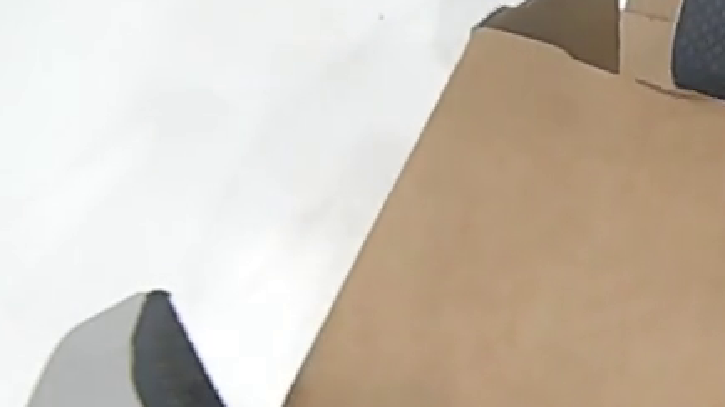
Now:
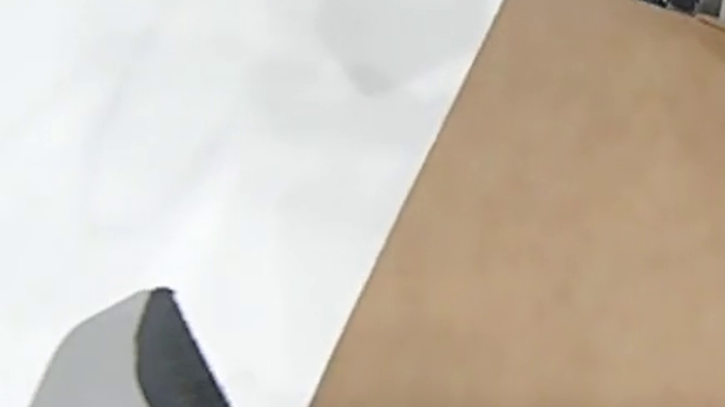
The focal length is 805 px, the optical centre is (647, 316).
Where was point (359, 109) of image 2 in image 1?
[391, 147]
